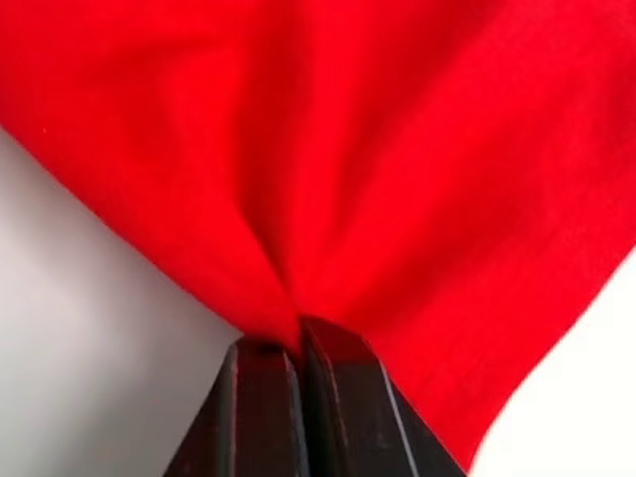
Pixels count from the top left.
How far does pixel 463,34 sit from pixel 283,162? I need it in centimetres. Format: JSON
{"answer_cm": 6.2}
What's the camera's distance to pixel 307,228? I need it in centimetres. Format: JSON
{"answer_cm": 10.0}
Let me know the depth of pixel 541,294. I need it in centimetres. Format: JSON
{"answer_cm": 12.1}
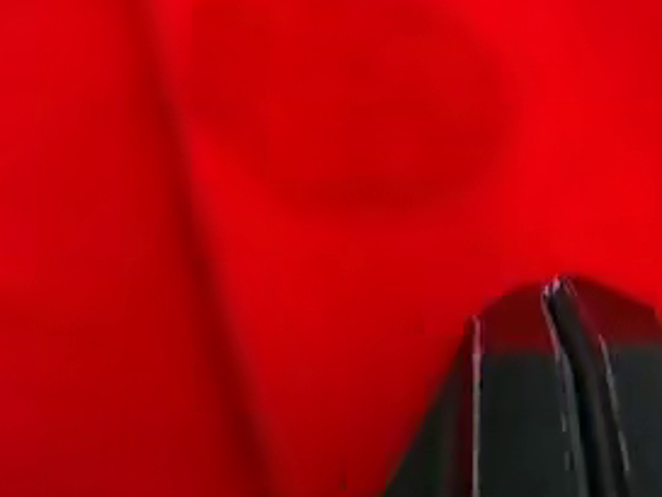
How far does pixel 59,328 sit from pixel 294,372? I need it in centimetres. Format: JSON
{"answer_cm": 2.4}
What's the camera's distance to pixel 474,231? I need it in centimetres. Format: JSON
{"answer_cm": 10.3}
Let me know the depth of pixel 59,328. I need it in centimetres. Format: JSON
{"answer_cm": 10.0}
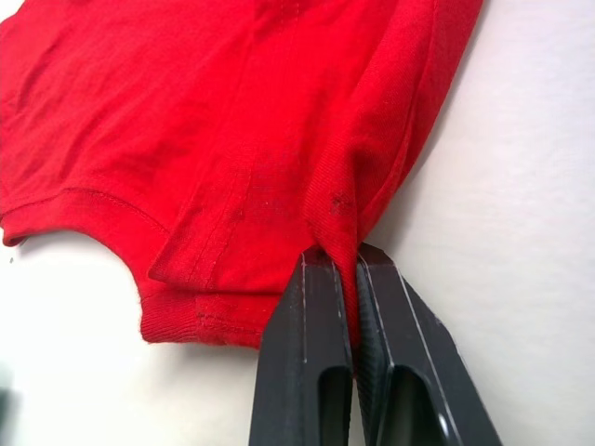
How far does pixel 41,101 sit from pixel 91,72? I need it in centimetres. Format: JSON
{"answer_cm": 3.7}
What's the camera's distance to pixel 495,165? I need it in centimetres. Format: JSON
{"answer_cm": 9.9}
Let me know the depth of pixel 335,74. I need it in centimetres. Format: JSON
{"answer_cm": 11.8}
